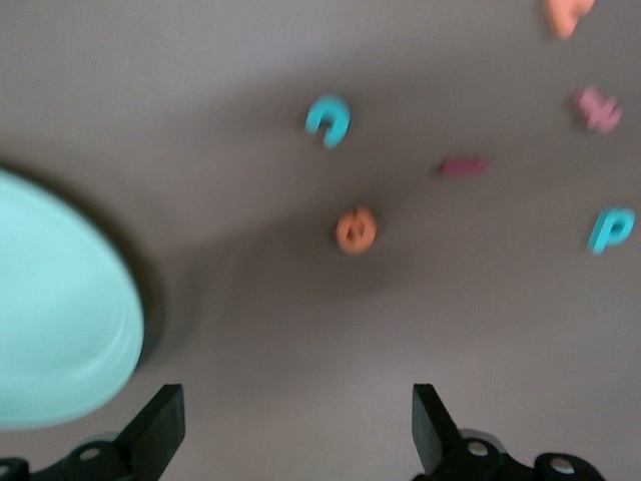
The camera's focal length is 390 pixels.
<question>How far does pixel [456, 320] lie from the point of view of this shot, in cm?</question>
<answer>It's about 31.3 cm away.</answer>
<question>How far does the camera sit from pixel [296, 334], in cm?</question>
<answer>Its depth is about 30.5 cm.</answer>
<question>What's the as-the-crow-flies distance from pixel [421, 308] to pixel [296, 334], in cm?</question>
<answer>Around 10.0 cm.</answer>
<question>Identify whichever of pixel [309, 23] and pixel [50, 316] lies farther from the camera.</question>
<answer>It's pixel [50, 316].</answer>
